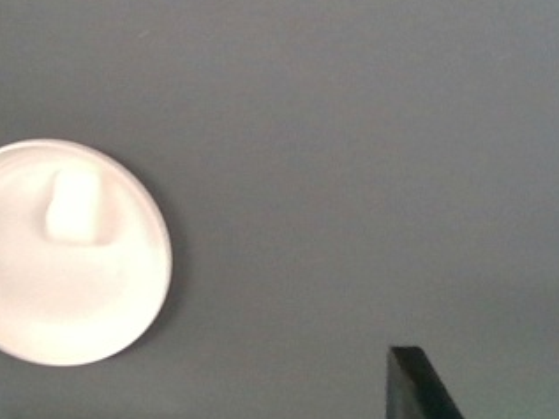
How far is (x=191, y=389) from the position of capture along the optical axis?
0.624 meters

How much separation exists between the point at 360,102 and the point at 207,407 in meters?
0.305

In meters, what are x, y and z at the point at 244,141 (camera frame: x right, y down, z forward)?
(-0.029, -0.055, 0.551)

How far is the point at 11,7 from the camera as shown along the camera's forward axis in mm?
515

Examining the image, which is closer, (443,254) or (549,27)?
(549,27)

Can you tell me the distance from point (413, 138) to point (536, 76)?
0.104m

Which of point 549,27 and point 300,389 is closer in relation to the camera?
point 549,27

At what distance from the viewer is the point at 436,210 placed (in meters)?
0.570

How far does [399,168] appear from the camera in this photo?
55.9 cm

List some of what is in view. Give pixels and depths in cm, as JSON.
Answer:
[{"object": "plate", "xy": [6, 296], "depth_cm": 58.9}]

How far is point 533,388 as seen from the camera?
623 millimetres

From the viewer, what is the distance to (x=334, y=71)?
1.747 feet

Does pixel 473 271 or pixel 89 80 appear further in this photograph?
pixel 473 271

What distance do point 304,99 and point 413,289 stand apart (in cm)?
18.6

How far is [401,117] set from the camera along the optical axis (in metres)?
0.545

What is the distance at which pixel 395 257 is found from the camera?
58.4 cm

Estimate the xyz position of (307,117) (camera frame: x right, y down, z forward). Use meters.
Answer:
(0.022, -0.074, 0.545)

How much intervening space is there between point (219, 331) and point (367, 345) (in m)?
0.128
